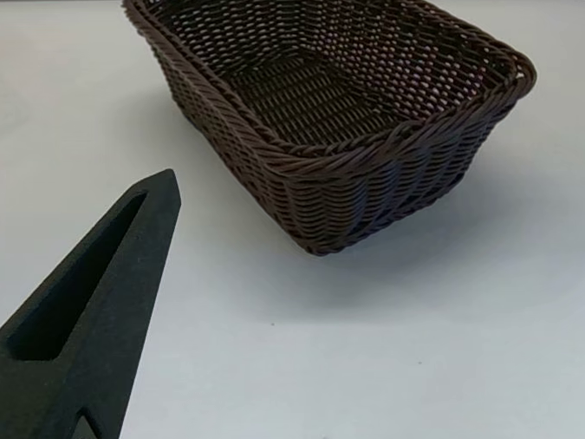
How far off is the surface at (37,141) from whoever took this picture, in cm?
51 centimeters
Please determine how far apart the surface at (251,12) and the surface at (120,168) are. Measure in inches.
8 inches
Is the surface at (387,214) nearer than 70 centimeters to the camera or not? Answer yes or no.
Yes
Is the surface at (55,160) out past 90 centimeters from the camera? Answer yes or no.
No
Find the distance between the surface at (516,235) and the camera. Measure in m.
0.37 meters
